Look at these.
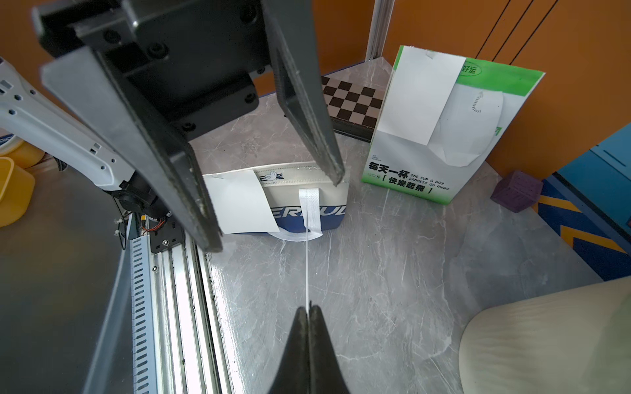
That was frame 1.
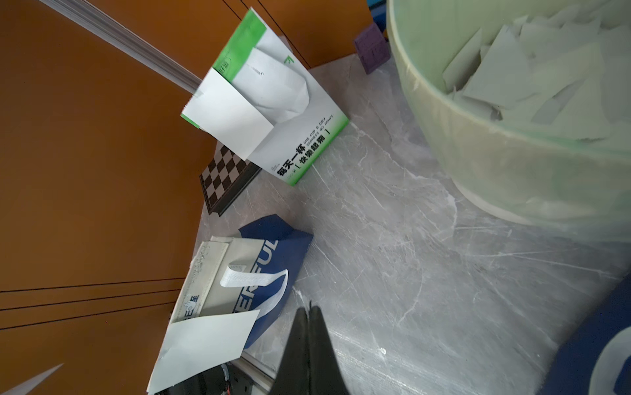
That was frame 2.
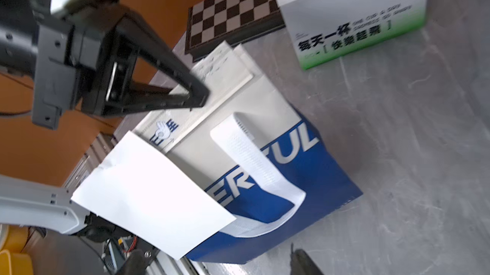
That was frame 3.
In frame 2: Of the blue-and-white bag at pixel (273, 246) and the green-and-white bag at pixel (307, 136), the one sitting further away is the green-and-white bag.
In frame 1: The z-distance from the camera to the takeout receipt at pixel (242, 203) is 288 mm.
